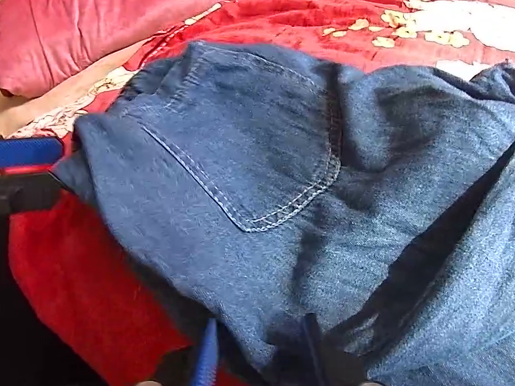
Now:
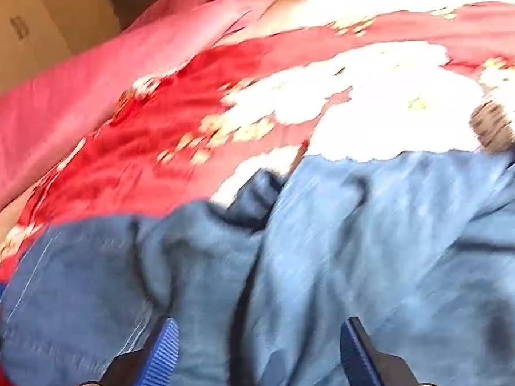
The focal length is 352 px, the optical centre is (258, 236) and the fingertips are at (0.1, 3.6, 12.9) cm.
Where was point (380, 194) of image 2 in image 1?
out of view
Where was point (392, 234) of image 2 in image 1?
out of view
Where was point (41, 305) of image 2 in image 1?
[175, 124]
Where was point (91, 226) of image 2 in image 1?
[264, 53]
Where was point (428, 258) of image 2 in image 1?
out of view
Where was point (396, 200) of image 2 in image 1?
out of view
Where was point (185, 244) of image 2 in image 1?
[430, 95]
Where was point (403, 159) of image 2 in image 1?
out of view
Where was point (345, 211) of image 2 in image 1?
out of view
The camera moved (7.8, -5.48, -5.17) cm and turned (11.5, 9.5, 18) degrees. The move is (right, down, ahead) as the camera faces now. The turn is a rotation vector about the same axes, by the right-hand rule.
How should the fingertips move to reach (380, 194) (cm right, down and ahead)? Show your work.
In image 1: out of view, so can't triangulate
Depth by eye ≈ 18.7 cm
Right of the camera ≈ 6.8 cm
Down from the camera ≈ -2.3 cm
From the fingertips = (right, down, depth) - fingertips = (6.8, -2.3, 18.7) - (0.1, 3.6, 12.9) = (6.7, -5.9, 5.8) cm
Would closing now pinch that exact spot? no
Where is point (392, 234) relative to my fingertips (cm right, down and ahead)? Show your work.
In image 1: out of view, so can't triangulate
Depth by eye ≈ 17.2 cm
Right of the camera ≈ 6.9 cm
Down from the camera ≈ -0.1 cm
From the fingertips = (right, down, depth) - fingertips = (6.9, -0.1, 17.2) - (0.1, 3.6, 12.9) = (6.8, -3.7, 4.3) cm
Would closing now pinch that exact spot? no
